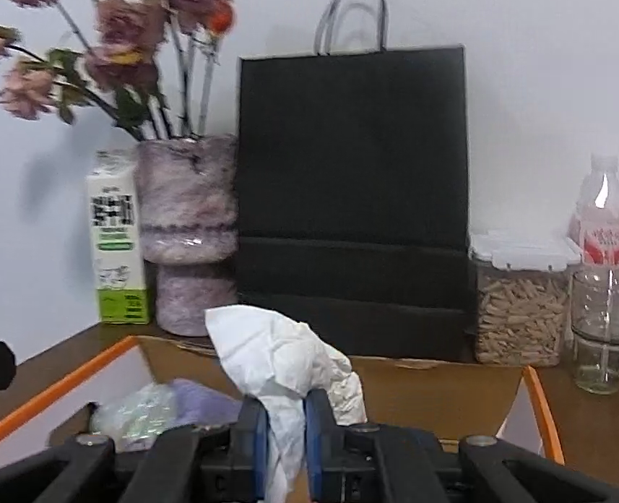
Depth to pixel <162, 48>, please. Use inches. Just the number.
22.8
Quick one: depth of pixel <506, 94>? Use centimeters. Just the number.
58.7
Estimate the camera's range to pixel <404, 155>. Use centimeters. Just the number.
53.0
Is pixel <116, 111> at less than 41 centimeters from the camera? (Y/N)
N.
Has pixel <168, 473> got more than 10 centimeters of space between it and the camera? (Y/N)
N.
